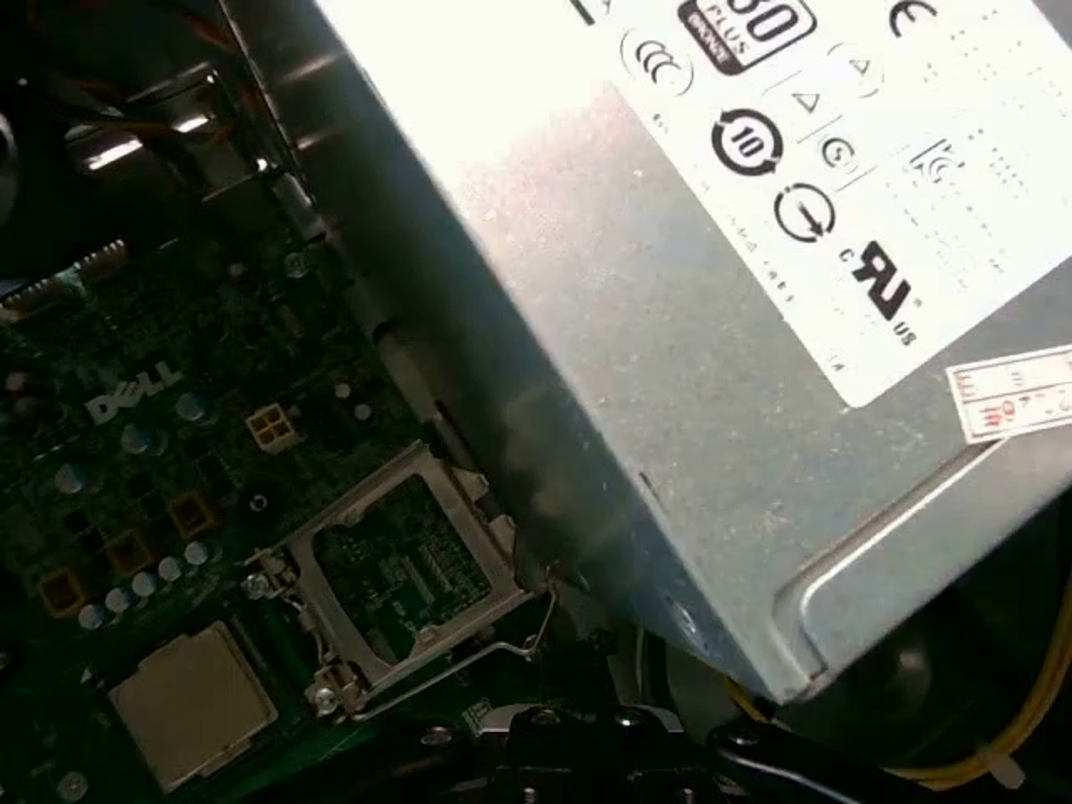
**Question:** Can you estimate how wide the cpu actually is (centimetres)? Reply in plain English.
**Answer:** To grasp the cpu, the gripper must open about 3.3 cm.

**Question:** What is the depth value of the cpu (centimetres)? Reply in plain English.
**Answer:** Seen from the camera, the cpu lies at a depth of 16.9 cm.

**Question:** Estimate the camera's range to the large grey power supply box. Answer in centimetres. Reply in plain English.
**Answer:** Relative to the camera, the large grey power supply box sits at a depth of 5.7 cm.

